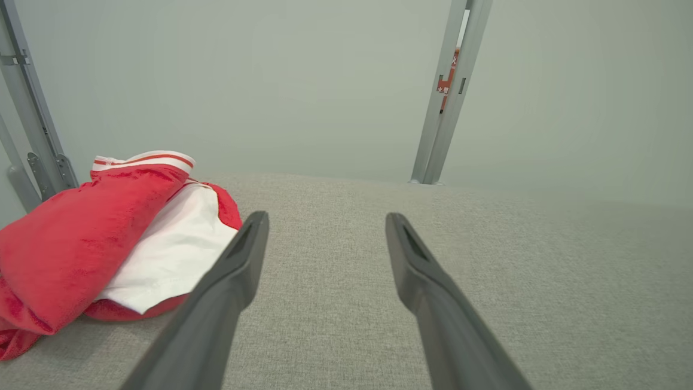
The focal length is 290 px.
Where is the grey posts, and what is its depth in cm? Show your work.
Location: (433, 149)
Endpoints: (432, 86), (465, 94)
Span in pixels = sqrt((465 - 432)^2 + (94 - 86)^2) = 34 px
Actual span: about 8.0 cm
Depth = focal length * actual span / span in pixels = 290 * 8.0 / 34 = 68.2 cm
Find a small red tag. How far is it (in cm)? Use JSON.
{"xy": [445, 85], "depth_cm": 66.5}
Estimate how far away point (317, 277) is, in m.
0.270
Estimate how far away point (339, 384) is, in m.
0.194
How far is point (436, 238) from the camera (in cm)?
32.6
